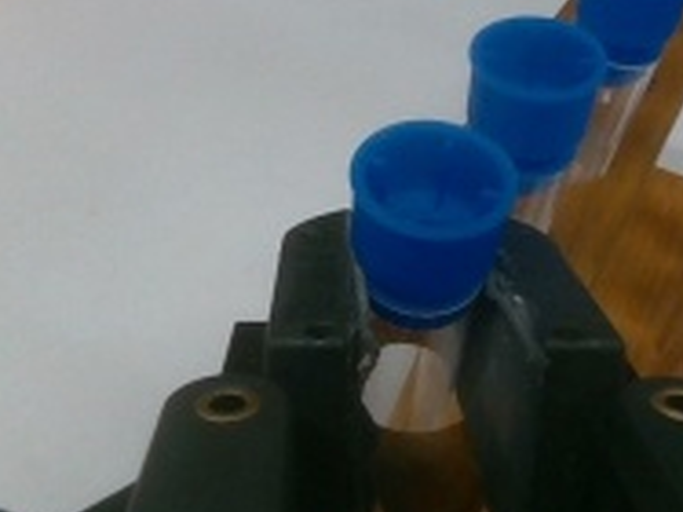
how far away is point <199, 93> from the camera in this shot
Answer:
12.0in
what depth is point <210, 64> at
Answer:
12.5in
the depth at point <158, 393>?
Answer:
8.2in
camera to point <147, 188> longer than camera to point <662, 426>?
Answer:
yes
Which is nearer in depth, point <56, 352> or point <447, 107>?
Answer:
point <56, 352>
